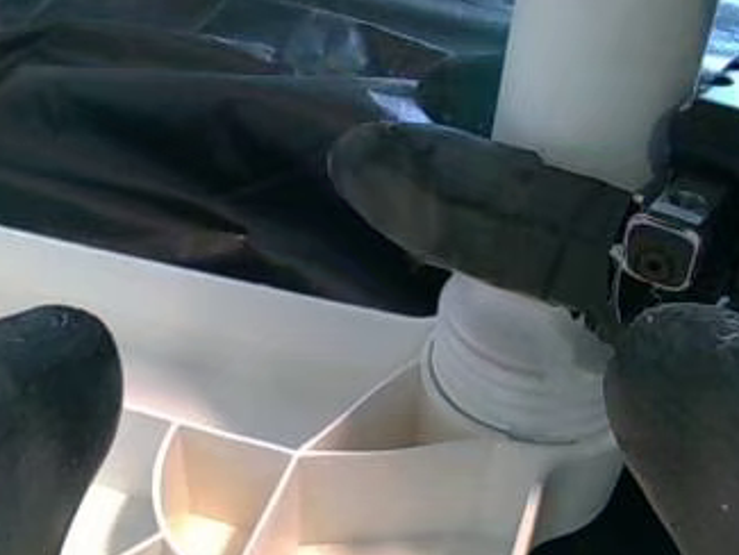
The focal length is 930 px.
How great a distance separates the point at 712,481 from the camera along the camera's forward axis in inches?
3.32

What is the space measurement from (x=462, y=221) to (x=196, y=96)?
0.176m

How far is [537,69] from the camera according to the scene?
158 mm

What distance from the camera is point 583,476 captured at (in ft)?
0.639

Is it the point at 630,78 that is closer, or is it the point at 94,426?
the point at 94,426

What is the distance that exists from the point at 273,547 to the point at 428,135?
0.086 meters

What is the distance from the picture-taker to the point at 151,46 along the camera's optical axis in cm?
37.8

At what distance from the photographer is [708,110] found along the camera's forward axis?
147 mm

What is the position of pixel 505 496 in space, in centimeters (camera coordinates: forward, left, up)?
(19.4, -2.8, -4.5)

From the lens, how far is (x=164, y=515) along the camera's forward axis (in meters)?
0.189

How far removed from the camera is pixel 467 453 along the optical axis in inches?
7.52

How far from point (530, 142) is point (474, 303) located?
37mm

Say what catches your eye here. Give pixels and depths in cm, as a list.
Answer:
- corner socket [517, 399]: 18.9 cm

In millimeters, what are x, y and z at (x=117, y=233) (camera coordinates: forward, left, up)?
(276, 76, 14)

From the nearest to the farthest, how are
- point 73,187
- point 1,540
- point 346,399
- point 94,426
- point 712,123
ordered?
point 1,540
point 94,426
point 712,123
point 346,399
point 73,187

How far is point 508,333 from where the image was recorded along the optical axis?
18.4 cm

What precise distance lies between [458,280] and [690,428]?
0.105 meters
